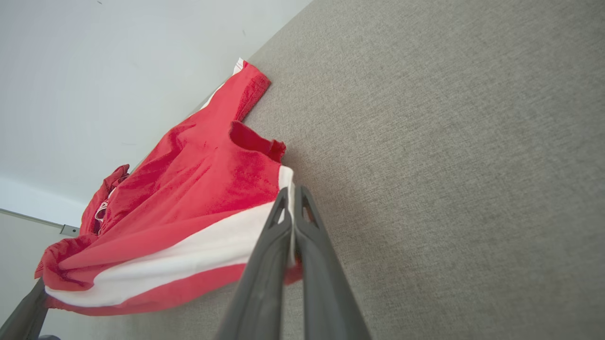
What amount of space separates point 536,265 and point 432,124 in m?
0.088

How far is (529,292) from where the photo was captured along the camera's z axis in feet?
0.303

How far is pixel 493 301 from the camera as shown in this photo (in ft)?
0.325

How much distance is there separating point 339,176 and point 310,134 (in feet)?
0.173

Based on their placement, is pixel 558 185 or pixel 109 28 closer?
pixel 558 185

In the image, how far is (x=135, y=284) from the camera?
194 mm

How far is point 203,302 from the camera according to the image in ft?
0.697

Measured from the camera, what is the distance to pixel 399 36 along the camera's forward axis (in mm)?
182

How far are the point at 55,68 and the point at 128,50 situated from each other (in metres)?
0.226

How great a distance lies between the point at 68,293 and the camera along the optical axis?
211 millimetres

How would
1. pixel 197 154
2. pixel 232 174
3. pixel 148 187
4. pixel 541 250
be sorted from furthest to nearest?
pixel 148 187
pixel 197 154
pixel 232 174
pixel 541 250

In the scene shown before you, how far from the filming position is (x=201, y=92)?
0.667m

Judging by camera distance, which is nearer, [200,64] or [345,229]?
[345,229]

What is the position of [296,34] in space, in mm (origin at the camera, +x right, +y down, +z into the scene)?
(-8, -202, 302)

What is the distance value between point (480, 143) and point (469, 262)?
0.063 metres

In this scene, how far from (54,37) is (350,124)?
79.5 centimetres

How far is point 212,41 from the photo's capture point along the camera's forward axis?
564 mm

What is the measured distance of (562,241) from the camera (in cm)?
9.1

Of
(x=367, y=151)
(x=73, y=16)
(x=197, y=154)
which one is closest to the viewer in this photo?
(x=367, y=151)

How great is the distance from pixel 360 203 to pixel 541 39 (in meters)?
0.135

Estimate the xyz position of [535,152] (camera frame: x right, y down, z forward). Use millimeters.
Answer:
(111, -17, 106)

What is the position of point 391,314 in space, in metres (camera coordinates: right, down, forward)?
(0.047, 0.067, 0.121)

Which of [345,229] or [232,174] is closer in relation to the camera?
[345,229]
